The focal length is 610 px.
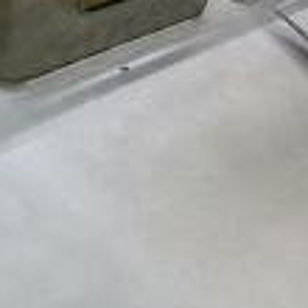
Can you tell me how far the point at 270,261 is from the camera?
0.783 ft

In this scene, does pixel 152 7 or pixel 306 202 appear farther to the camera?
pixel 152 7

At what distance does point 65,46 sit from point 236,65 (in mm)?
102

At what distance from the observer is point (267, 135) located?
0.969ft

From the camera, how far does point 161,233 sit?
0.758 ft

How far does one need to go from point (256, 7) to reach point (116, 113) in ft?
0.509

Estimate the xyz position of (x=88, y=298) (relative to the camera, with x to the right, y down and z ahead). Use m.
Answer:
(-0.022, 0.048, 0.201)

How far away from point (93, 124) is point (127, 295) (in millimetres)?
85

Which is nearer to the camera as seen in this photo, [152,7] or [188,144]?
[188,144]

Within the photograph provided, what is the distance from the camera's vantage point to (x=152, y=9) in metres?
0.309

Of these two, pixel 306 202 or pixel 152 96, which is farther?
pixel 152 96

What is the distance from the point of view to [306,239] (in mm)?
253

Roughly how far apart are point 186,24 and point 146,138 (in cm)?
10.6

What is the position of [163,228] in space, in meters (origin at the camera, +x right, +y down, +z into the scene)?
(0.003, 0.028, 0.234)

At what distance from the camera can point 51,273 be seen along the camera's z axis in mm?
203

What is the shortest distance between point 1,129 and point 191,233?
8.6 cm

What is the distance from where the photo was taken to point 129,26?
0.995ft

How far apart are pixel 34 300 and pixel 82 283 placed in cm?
1.8

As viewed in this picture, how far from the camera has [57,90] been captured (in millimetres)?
272

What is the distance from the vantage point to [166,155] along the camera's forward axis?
0.264m

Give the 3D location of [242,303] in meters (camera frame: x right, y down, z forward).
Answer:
(0.029, 0.052, 0.220)
